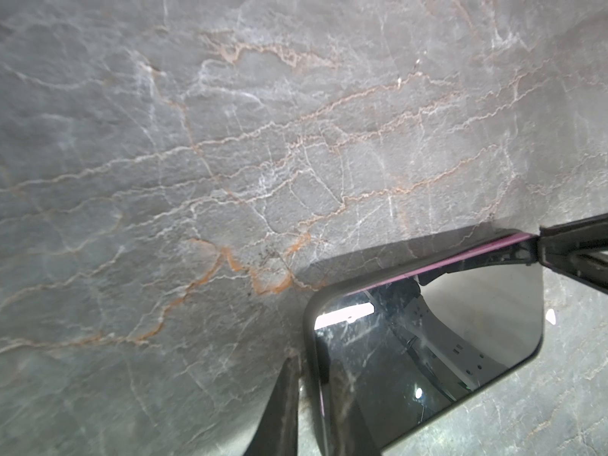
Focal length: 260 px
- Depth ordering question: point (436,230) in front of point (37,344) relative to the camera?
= No
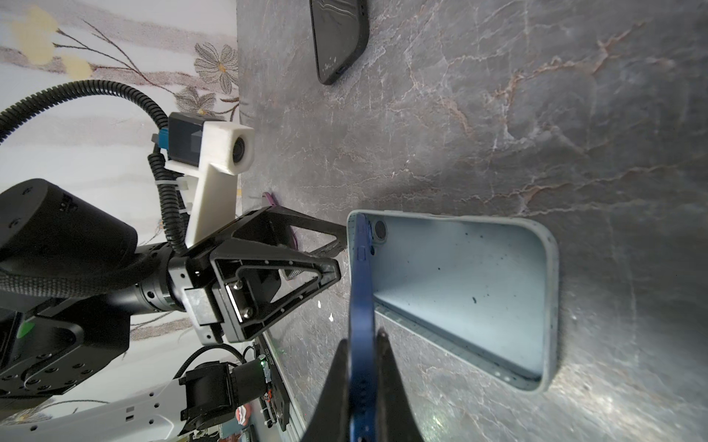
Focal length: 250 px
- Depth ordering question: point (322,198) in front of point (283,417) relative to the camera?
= Yes
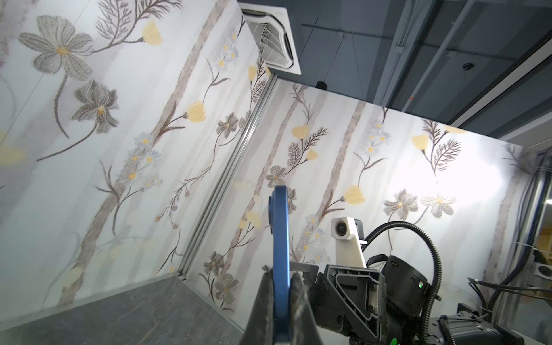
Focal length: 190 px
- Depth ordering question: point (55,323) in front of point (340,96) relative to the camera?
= Yes
